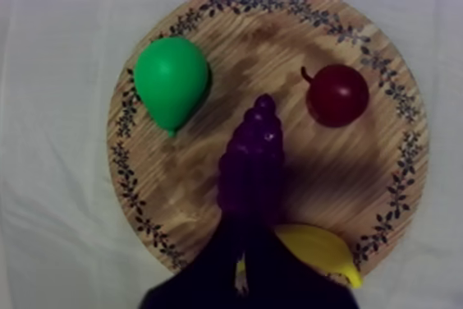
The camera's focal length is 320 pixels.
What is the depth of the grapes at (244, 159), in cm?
26.3
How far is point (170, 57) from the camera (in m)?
0.249
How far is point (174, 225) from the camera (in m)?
0.333
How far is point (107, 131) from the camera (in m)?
0.332
